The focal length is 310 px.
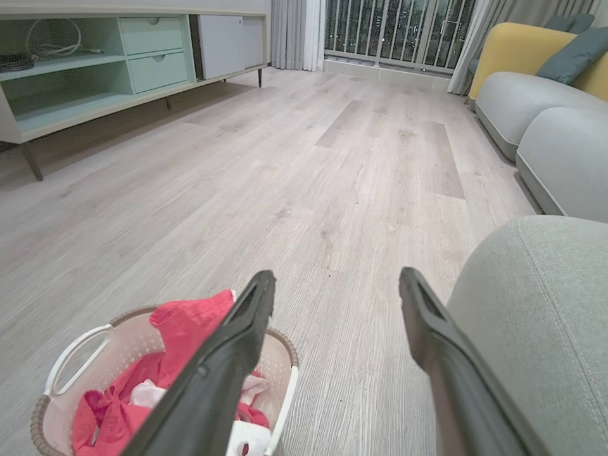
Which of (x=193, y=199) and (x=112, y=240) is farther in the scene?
(x=193, y=199)

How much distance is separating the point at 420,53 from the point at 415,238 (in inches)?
146.36

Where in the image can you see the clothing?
(182, 342)

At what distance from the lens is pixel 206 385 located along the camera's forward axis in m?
0.075

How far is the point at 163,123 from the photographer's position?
182.5cm

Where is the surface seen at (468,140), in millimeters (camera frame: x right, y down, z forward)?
(1094, -582, 2001)

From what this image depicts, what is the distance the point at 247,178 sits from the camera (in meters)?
1.307

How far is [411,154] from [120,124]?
5.204ft

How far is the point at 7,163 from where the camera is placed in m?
1.335

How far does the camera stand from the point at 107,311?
726 mm

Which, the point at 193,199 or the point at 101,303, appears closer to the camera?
the point at 101,303

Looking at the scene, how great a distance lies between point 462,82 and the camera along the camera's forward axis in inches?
133.92

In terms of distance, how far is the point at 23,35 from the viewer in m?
1.265

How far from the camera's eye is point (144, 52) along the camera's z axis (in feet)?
4.857

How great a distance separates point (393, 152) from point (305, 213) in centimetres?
83.8

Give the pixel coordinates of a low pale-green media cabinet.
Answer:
(61, 70)

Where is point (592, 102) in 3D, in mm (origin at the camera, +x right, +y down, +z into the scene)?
(1450, -636, 1431)

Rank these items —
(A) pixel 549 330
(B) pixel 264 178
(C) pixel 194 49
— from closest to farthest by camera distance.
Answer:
1. (A) pixel 549 330
2. (B) pixel 264 178
3. (C) pixel 194 49

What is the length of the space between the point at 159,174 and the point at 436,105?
2556mm
